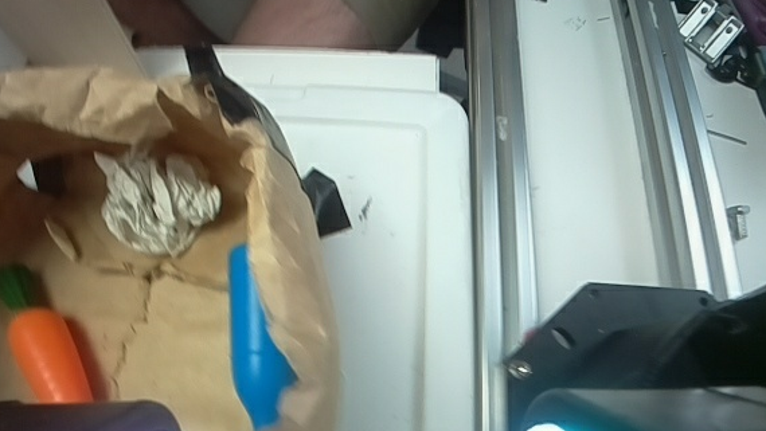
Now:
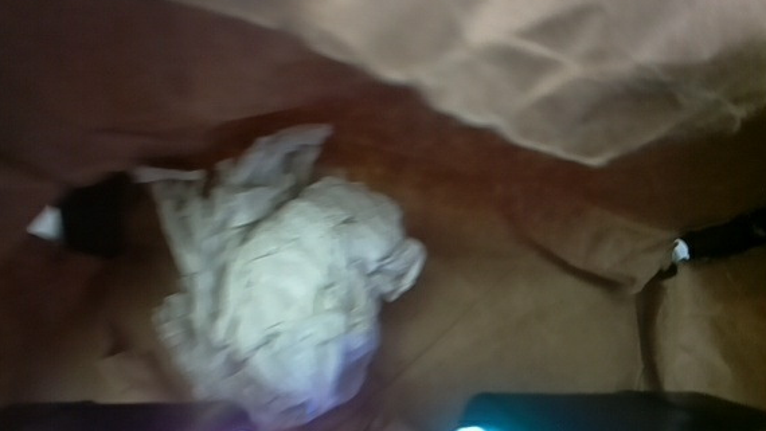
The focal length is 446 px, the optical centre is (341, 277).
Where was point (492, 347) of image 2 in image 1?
[223, 237]
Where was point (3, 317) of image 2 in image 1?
[9, 218]
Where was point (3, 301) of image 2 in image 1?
[9, 212]
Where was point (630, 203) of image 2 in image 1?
hidden
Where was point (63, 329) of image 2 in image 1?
[35, 227]
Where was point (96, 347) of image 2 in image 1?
[48, 235]
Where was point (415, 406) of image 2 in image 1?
[182, 262]
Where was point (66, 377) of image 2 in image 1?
[35, 248]
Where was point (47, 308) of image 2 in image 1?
[29, 217]
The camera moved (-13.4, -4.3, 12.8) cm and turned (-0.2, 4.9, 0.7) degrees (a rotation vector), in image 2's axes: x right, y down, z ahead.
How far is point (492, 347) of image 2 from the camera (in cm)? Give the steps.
In image 1: (223, 237)
Lens distortion: small
Without the rotation = (223, 237) rotated by (0.2, -4.9, -0.7) degrees = (181, 236)
Disparity in x = 181 - 492 = -311 px
Pixels from centre = 181 - 341 = -160 px
Depth = (focal length * move right - pixels from centre * move ahead) / disparity = (446 * (-13.4) - (-160) * 12.8) / (-311) = (-5976.4 - (-2048)) / (-311) = -3928.4 / (-311) = 12.6 cm
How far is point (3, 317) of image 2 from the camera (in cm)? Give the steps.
In image 1: (9, 218)
Lens distortion: too large to triangulate
Estimated depth ≈ 10.5 cm
